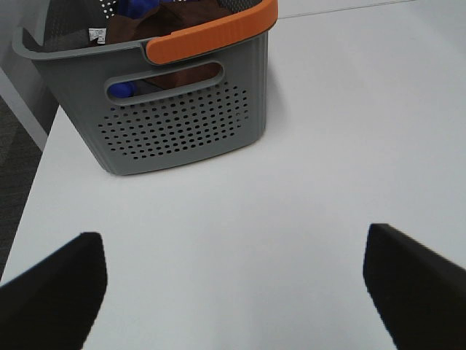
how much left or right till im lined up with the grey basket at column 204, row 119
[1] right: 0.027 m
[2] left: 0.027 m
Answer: [2] left: 0.027 m
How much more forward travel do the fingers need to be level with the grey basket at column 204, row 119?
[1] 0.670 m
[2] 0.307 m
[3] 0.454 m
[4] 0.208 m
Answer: [2] 0.307 m
